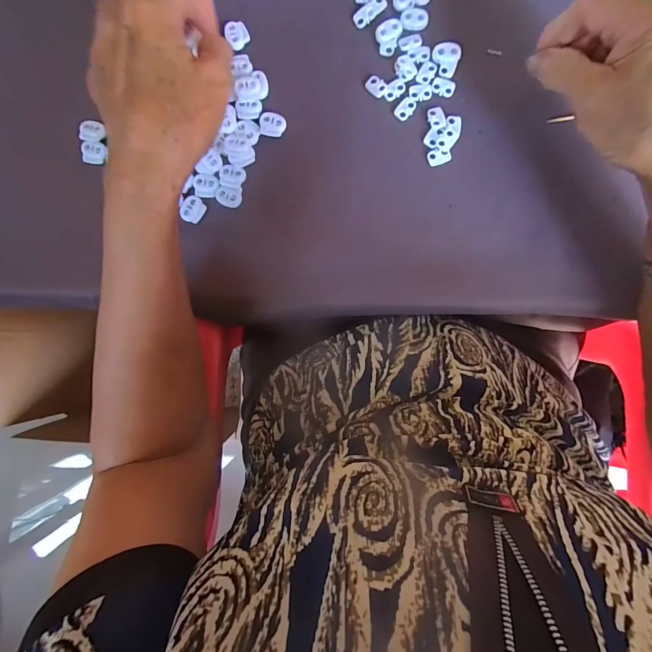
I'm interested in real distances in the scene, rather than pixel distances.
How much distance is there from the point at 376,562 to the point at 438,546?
3.2cm

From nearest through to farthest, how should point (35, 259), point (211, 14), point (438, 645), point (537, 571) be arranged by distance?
point (438, 645)
point (537, 571)
point (211, 14)
point (35, 259)

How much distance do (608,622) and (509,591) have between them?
0.037m

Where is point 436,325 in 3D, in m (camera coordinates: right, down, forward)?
(0.097, 0.000, 0.307)

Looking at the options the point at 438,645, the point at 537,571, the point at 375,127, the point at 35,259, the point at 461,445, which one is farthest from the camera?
the point at 35,259

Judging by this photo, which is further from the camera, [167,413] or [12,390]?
[12,390]

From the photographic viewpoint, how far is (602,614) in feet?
0.455

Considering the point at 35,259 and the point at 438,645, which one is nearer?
the point at 438,645

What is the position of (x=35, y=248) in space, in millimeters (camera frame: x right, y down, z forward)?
(-561, -149, 671)

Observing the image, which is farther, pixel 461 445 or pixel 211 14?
pixel 211 14

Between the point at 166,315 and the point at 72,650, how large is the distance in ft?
0.544

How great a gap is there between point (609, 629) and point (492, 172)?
0.926ft

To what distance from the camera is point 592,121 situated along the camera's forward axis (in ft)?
0.714

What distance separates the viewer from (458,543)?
0.518ft

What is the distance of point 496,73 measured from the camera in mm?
283

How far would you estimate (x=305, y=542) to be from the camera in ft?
0.546

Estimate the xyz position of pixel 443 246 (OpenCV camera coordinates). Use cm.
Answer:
(10.1, -6.8, 29.7)

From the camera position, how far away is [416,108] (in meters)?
0.287

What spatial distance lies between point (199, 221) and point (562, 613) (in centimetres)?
32.7

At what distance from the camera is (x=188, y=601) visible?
0.157 metres

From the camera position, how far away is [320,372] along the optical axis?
303 millimetres

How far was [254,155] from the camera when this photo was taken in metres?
0.292

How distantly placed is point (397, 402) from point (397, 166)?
195mm
